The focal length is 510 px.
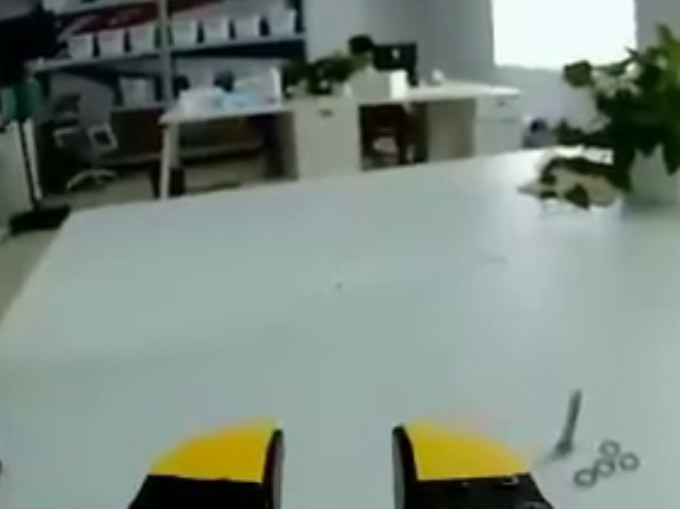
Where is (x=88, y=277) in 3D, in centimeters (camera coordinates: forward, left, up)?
(76.9, 41.2, -4.5)

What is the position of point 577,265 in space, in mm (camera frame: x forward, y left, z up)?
(704, -352, -22)

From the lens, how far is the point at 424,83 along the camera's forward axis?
4.041 metres

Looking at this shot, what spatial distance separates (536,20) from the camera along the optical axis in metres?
3.519

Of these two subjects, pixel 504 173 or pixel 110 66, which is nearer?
pixel 504 173

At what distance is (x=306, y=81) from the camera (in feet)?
11.651

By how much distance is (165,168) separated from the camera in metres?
3.164

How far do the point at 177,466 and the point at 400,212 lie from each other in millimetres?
922

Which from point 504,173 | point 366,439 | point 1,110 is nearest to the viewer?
point 366,439

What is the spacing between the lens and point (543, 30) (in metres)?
3.460

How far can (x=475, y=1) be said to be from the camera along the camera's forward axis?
423.9 centimetres

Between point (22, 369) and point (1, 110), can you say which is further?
point (1, 110)

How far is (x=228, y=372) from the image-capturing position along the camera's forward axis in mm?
530

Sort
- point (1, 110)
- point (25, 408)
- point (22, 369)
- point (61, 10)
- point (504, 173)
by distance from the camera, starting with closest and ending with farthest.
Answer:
point (25, 408)
point (22, 369)
point (504, 173)
point (1, 110)
point (61, 10)

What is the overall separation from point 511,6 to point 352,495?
4325 mm

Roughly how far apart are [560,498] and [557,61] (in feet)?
12.382

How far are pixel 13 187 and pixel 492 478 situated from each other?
418.6 centimetres

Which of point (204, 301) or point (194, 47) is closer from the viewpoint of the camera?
point (204, 301)

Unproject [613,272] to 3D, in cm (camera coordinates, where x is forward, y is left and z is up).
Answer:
(66.7, -39.5, -3.4)

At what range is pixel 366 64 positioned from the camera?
11.223 feet

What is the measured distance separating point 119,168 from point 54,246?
13.403 ft

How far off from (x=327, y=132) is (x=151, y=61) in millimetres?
2933

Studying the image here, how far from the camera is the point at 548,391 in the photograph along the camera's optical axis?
0.456 meters
